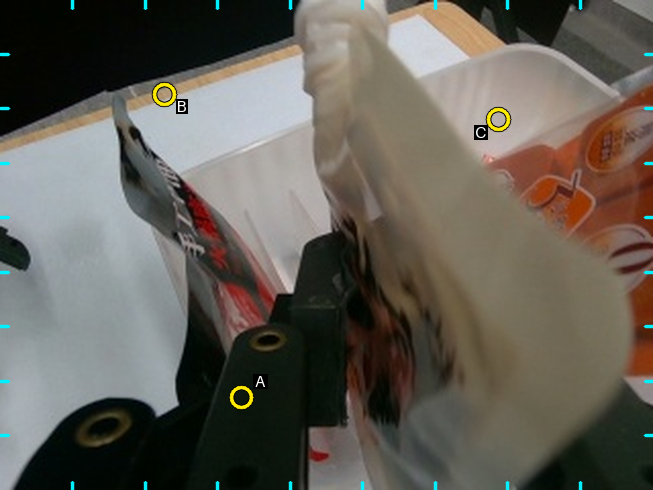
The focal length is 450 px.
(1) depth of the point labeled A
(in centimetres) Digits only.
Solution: 6.2
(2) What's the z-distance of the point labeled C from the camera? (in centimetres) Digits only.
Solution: 28.5
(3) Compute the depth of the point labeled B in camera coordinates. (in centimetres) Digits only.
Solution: 38.7
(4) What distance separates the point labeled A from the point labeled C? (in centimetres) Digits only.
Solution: 27.6
